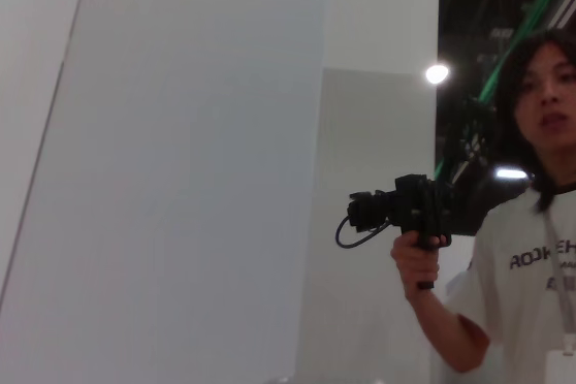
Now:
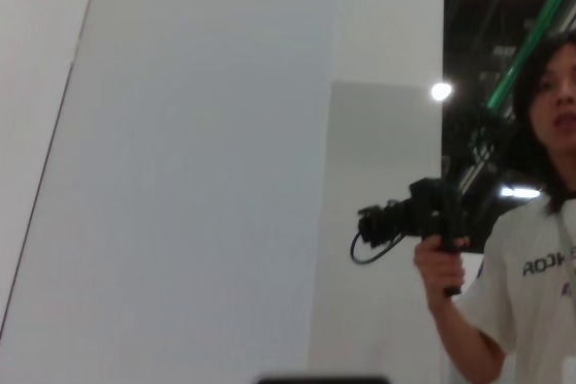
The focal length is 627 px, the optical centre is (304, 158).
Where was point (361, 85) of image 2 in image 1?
[356, 73]
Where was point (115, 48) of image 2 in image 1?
[104, 47]
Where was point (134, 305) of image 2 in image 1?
[126, 304]
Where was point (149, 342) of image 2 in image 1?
[140, 340]
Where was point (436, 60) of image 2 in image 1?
[430, 45]
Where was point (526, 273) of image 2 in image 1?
[513, 266]
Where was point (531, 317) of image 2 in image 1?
[517, 310]
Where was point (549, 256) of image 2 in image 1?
[535, 250]
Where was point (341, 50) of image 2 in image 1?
[335, 38]
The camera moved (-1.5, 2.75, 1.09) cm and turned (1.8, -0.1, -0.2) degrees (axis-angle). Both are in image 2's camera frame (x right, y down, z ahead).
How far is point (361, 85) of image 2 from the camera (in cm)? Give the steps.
Match in image 1: (356, 73)
Lens distortion: small
Without the rotation = (356, 73) rotated by (-1.8, 0.1, 0.2) degrees = (357, 93)
Parallax in y = 93 - 85 = 8 px, too small to triangulate
Depth ≈ 207.2 cm
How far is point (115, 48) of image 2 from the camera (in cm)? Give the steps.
Match in image 1: (104, 47)
Lens distortion: small
Without the rotation = (104, 47) rotated by (-1.8, 0.1, 0.2) degrees = (107, 67)
Parallax in y = 67 - 48 = 19 px
Pixels from centre = 67 - 158 = -91 px
Depth = (focal length * move down - pixels from centre * move ahead) / parallax = (627 * 2.75 - (-91) * 1.09) / 19 = (1724.25 - (-99.19)) / 19 = 1823.44 / 19 = 96.0 cm
